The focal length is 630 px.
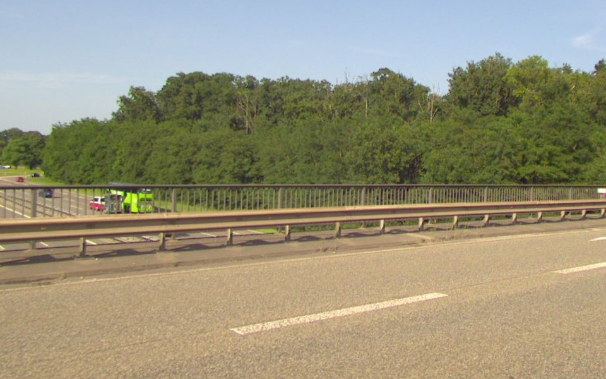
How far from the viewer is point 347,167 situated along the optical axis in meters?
73.4

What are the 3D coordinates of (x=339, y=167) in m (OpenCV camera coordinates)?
(4.22, -2.47, 70.64)

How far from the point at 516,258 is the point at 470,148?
4756 cm

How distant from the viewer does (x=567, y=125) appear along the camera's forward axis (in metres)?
57.0

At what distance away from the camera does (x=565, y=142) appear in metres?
56.3

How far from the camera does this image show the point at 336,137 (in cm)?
7154

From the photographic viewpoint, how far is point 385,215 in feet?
43.8

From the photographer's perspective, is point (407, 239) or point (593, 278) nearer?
point (593, 278)

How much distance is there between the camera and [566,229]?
54.3 ft

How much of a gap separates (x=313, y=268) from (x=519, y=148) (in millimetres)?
51294

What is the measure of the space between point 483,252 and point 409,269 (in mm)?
2657

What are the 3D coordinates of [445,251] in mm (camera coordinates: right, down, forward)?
(2656, 1103, 11661)

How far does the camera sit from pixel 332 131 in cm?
7283

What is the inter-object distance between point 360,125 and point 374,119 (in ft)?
12.6

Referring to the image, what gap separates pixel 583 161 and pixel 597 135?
5.59 meters

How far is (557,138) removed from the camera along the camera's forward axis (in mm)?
57102

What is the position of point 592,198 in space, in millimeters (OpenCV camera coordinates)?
(8937, 266, 19222)

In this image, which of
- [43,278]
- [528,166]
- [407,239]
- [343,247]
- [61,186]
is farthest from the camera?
[528,166]

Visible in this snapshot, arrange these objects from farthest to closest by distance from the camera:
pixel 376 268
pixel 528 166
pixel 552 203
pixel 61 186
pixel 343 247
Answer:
pixel 528 166
pixel 552 203
pixel 343 247
pixel 61 186
pixel 376 268

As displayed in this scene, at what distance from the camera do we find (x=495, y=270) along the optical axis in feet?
31.4

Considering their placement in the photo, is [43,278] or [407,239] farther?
[407,239]

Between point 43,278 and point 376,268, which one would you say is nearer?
point 43,278

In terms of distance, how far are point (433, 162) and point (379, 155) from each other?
6.64 m
